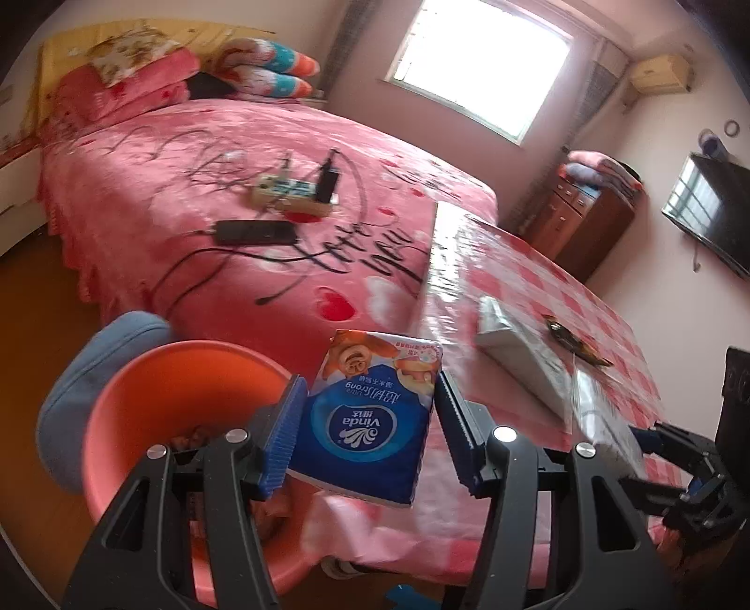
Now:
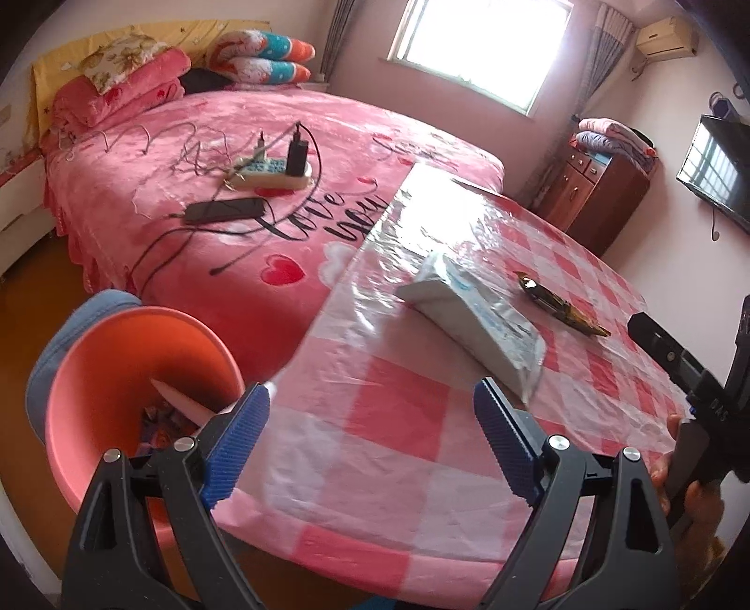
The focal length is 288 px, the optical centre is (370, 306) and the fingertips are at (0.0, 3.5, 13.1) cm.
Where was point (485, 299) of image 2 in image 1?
[530, 341]
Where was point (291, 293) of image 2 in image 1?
[349, 329]
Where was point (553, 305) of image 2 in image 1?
[571, 343]
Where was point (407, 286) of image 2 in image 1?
[481, 333]
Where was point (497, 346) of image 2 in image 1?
[549, 381]
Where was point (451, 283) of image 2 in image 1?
[515, 331]
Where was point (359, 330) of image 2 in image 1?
[453, 374]
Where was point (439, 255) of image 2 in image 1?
[493, 303]
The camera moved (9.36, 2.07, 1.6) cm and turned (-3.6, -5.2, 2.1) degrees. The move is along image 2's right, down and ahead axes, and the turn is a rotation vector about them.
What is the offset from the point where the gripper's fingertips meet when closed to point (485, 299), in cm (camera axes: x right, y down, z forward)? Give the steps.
Match in image 1: (530, 341)
Lens distortion: too large to triangulate
Depth: about 24.4 cm
Right of the camera: about 10.3 cm
Down from the camera: about -0.7 cm
Offset = (right, down, depth) - fingertips = (10.3, -0.7, 24.4) - (0.0, 3.5, 13.1) = (10.3, -4.2, 11.3) cm
Between the fingers? no
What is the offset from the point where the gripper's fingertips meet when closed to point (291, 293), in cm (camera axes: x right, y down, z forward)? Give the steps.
Match in image 1: (349, 329)
Lens distortion: small
Without the rotation = (349, 329) rotated by (3.6, 5.2, -2.1) degrees = (376, 311)
Shift in x = 376 - 291 = 85 px
Pixels from centre = 376 - 370 = 6 px
Depth = (focal length * move right - pixels from centre * move ahead) / shift = (288 * 9.36 - 6 * 1.6) / 85 = (2695.68 - 9.6) / 85 = 2686.08 / 85 = 31.6 cm
Right of the camera: about -8.9 cm
Down from the camera: about -1.5 cm
Offset = (right, down, depth) - fingertips = (-8.9, -1.5, 31.6) - (0.0, 3.5, 13.1) = (-8.9, -5.0, 18.5) cm
Between the fingers? no
